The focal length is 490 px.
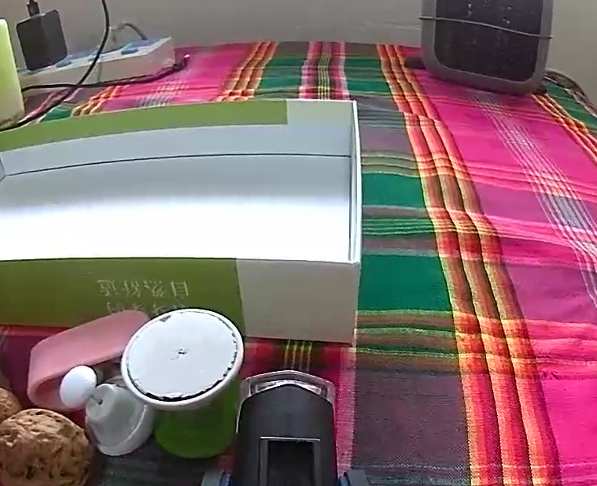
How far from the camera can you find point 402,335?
6.63 inches

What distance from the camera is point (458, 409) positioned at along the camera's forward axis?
0.142 metres

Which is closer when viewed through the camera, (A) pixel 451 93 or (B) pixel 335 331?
(B) pixel 335 331

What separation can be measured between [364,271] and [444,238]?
45 mm

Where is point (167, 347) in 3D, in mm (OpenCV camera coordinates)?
(-36, 28, 126)

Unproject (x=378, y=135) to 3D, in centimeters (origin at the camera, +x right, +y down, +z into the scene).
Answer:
(5.2, -7.1, 30.9)

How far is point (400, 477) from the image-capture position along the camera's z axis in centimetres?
12.4

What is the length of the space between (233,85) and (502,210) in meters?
0.266

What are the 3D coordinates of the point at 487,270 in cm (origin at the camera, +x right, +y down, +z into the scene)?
(8.2, 0.9, 19.9)

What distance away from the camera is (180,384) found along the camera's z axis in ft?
0.381

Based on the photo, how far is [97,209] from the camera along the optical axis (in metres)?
0.246

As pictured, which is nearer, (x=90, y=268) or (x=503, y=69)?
(x=90, y=268)

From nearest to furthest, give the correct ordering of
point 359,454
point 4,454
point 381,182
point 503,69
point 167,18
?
point 4,454, point 359,454, point 381,182, point 503,69, point 167,18

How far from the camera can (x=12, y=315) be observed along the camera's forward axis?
0.562 ft

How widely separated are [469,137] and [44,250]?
0.876 ft

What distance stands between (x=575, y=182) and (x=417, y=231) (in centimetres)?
14.0

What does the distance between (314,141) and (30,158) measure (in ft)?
0.612

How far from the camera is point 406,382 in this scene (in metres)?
0.151

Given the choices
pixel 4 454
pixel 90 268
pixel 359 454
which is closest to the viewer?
pixel 4 454

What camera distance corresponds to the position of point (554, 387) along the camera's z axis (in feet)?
0.482

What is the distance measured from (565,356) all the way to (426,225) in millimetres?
89

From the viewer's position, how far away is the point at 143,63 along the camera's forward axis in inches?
18.31

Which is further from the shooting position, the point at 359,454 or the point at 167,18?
the point at 167,18
